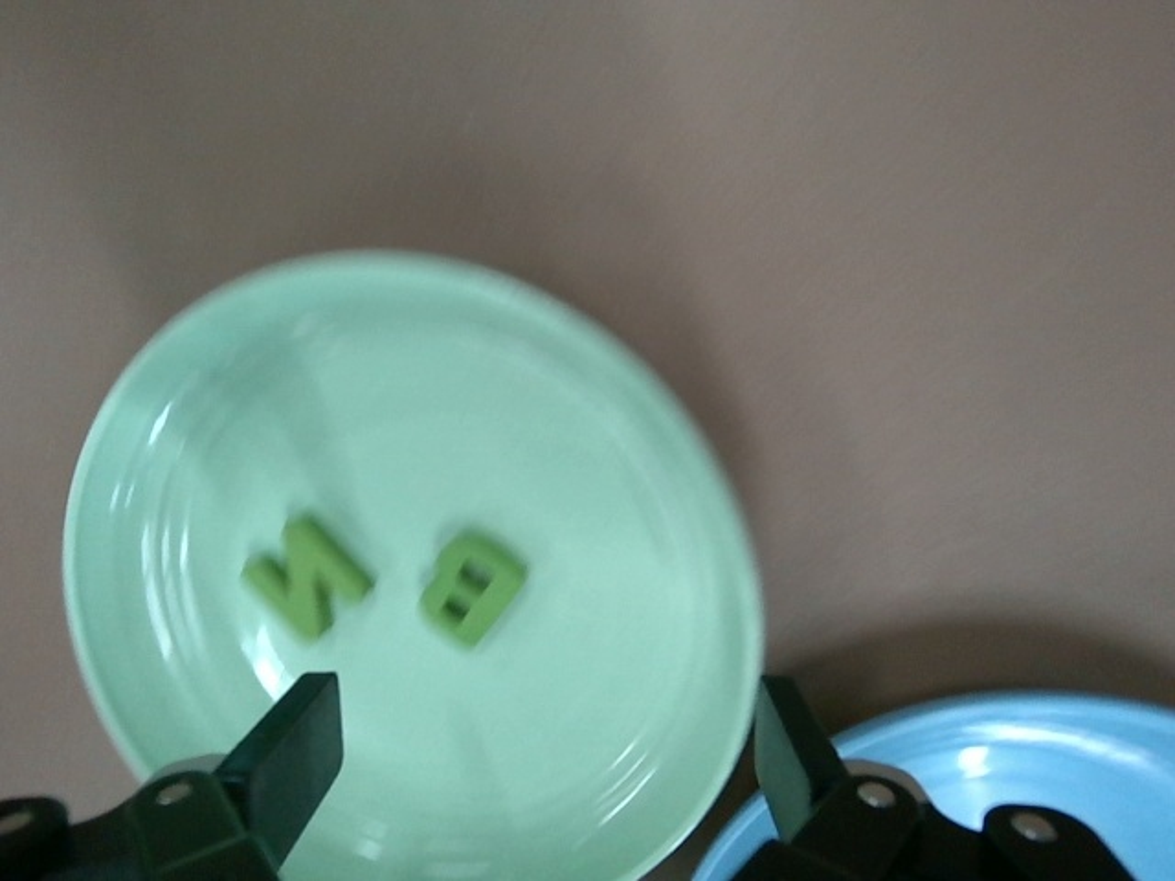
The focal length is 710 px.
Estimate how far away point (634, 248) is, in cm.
19.1
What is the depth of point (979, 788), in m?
0.198
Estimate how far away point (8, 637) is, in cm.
24.4
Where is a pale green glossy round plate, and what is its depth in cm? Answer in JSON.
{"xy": [606, 479], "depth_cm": 19.7}
